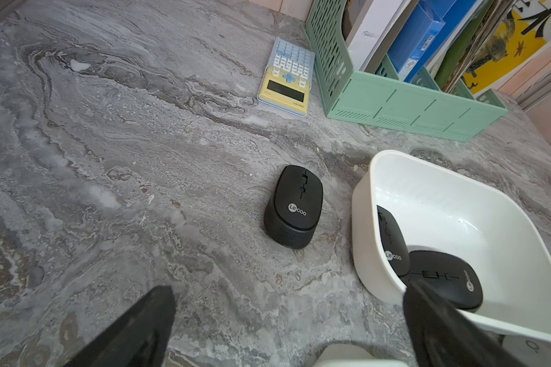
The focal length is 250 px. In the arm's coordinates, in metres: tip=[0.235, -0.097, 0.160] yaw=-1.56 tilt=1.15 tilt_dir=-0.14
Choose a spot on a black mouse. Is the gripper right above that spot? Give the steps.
Black mouse: pixel (391, 234)
Going straight down, the gripper lands at: (233, 326)
Gap right in the picture ≈ 0.157 m
Gap up in the picture ≈ 0.081 m
Picture right, in the arm's axes = (cos(yaw), sin(yaw)) = (cos(-1.56), sin(-1.56)) = (0.011, -1.000)
Picture up, in the arm's axes = (-sin(yaw), cos(yaw)) = (1.000, 0.011)
Move = gap right × picture right + gap up × picture up = 0.157 × (0.011, -1.000) + 0.081 × (1.000, 0.011) = (0.083, -0.156) m
Goal = tip + move = (0.235, -0.097) + (0.083, -0.156) = (0.318, -0.253) m
Length of the move = √(0.083² + (-0.156)²) = 0.177 m
Lined up (within 0.02 m)? 0.177 ≥ 0.02, so no
